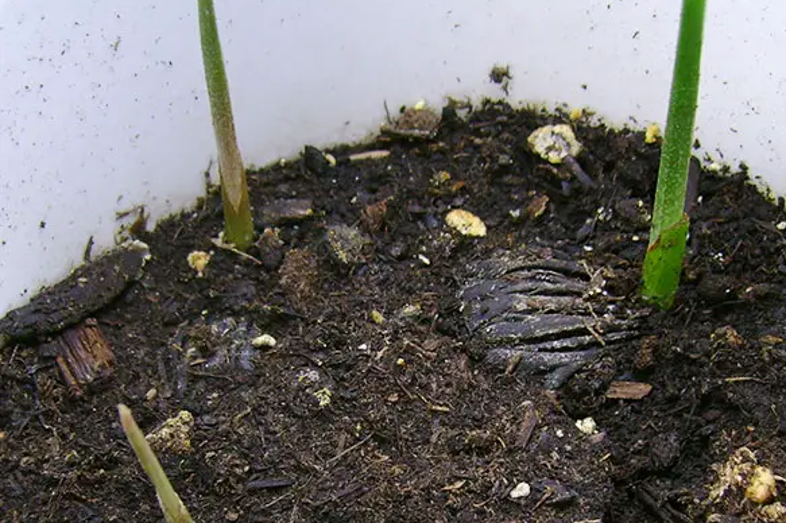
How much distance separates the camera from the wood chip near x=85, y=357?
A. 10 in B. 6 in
A.
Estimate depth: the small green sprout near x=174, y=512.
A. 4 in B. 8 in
B.
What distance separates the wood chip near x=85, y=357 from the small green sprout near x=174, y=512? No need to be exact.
2 in.
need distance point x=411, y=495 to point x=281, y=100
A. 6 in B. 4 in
B.
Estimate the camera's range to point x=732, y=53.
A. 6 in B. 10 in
B.
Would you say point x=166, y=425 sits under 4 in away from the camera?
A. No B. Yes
A.
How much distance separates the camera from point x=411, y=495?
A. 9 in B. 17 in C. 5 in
A.
